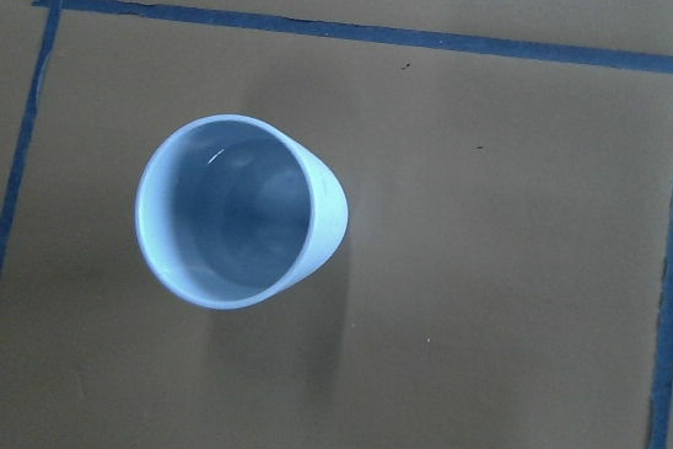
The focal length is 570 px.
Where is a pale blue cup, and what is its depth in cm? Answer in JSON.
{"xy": [241, 212], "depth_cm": 31.9}
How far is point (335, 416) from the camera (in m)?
0.32
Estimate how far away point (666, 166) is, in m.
0.30
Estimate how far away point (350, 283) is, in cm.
32.4
